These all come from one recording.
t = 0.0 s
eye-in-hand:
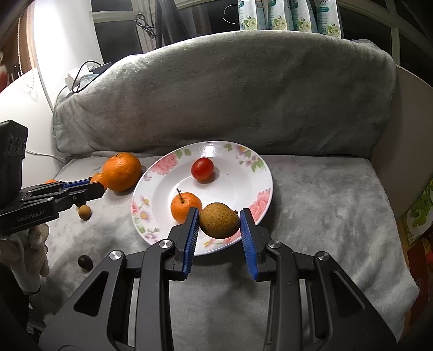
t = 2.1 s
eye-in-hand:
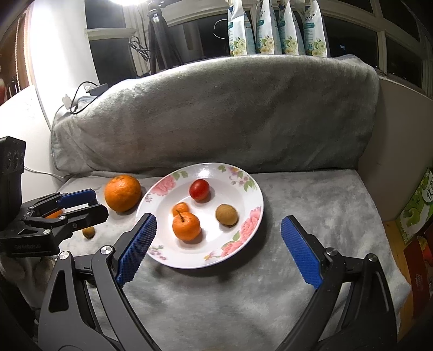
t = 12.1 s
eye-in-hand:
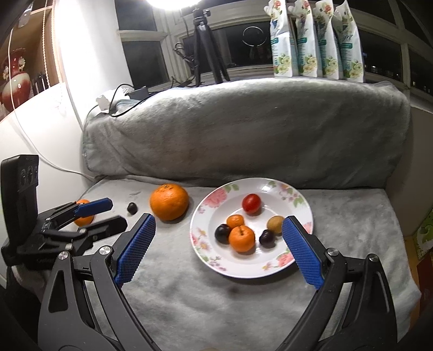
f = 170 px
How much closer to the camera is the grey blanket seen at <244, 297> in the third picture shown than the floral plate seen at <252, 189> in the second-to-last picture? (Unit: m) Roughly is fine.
0.06
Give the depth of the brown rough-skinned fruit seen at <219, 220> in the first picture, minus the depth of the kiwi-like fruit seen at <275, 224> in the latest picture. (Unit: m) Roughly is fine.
-0.11
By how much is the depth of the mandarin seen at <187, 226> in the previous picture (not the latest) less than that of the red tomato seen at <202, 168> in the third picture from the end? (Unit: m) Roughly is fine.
0.03
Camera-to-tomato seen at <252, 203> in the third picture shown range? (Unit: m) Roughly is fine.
0.25
